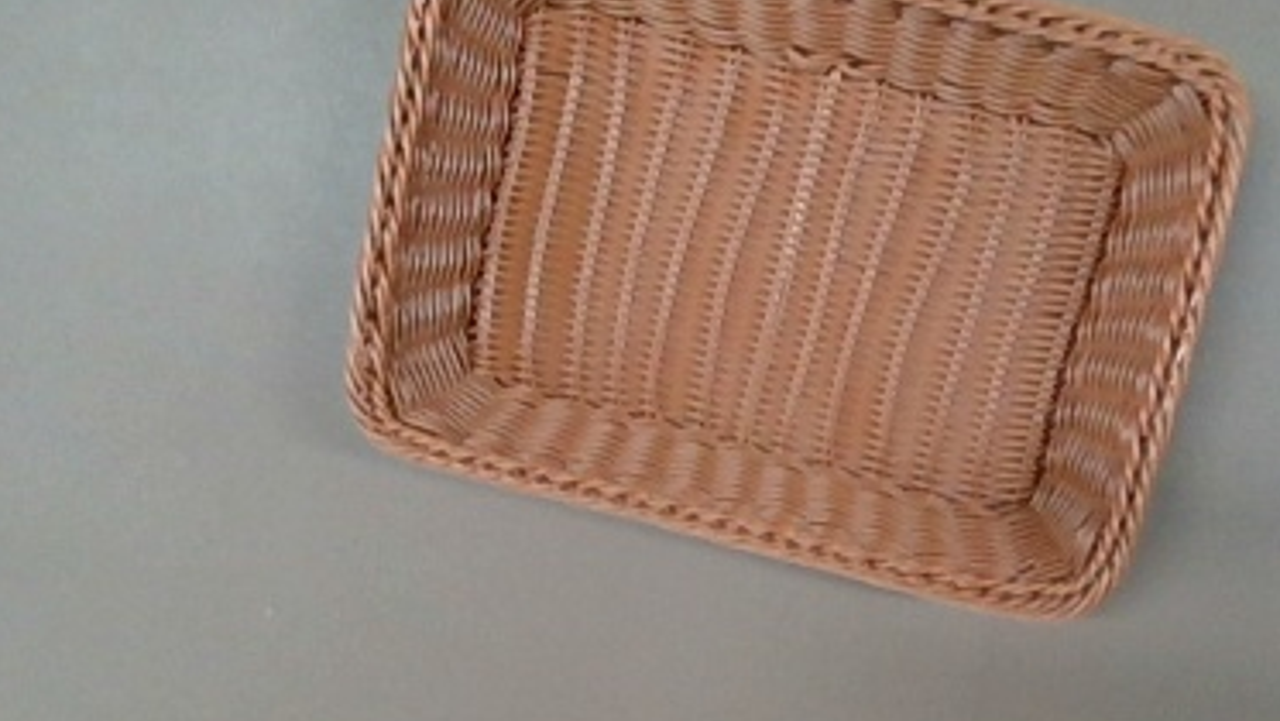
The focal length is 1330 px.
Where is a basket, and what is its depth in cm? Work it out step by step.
Location: (787, 245)
Endpoints: (386, 141), (1190, 352)
Apparent size = √((1190 - 386)² + (352 - 141)²) = 831 px
True size ≈ 34.5 cm
Depth = focal length × true size / apparent size = 1330 × 34.5 / 831 = 55.2 cm
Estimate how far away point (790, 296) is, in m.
0.61
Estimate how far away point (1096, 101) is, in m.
0.57
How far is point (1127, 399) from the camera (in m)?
0.57
